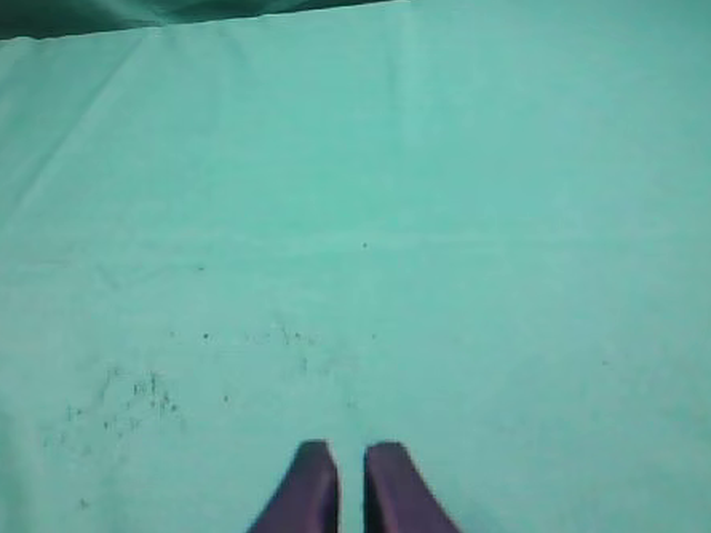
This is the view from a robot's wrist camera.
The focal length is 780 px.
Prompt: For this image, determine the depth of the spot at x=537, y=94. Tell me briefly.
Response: 19.6 inches from the camera.

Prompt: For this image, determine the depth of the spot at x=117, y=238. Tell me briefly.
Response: 17.4 inches from the camera.

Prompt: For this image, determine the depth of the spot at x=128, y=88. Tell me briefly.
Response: 23.9 inches from the camera.

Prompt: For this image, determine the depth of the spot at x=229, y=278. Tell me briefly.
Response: 15.7 inches from the camera.

